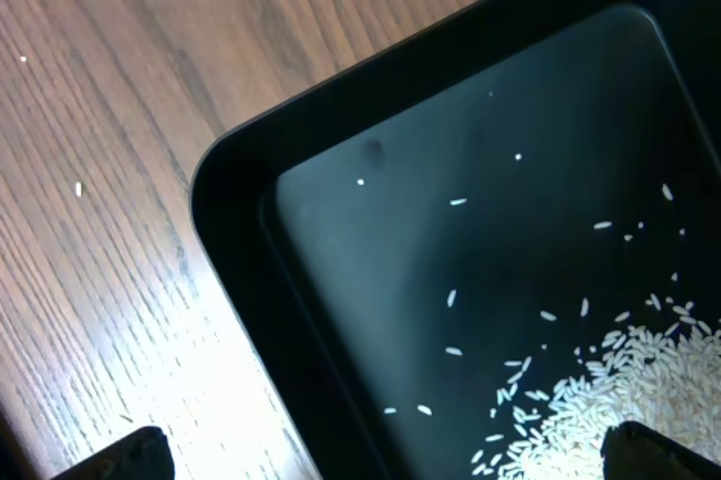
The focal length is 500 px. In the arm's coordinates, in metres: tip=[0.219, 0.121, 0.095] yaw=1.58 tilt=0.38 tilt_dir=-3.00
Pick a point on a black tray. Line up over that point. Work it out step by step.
Black tray: pixel (642, 94)
Where the gripper would land: (395, 341)
Gap right in the image ≈ 0.089 m
Gap up in the image ≈ 0.095 m
Image right, in the arm's axes = (cos(yaw), sin(yaw)) = (cos(1.58), sin(1.58)) = (-0.009, 1.000)
Image up, in the arm's axes = (-sin(yaw), cos(yaw)) = (-1.000, -0.009)
Move = gap right · image right + gap up · image up = 0.089 · (-0.009, 1.000) + 0.095 · (-1.000, -0.009) = (-0.096, 0.088) m
Target = tip + move = (0.219, 0.121) + (-0.096, 0.088) = (0.123, 0.209) m
Distance to move = √((-0.096)² + 0.088²) = 0.130 m
Lined up already (within 0.02 m)? 0.130 ≥ 0.02, so no
